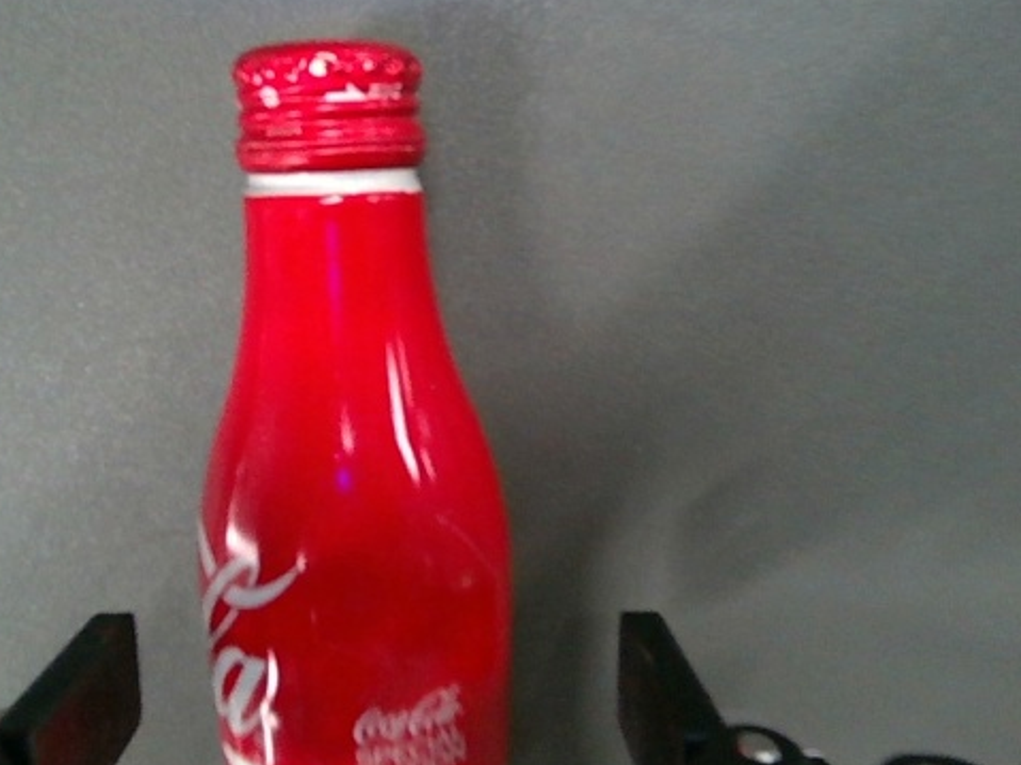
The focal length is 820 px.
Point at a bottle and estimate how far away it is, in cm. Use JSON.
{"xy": [352, 535], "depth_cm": 12.2}
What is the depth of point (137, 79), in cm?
15.0
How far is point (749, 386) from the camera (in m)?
0.156
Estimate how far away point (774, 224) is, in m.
0.149
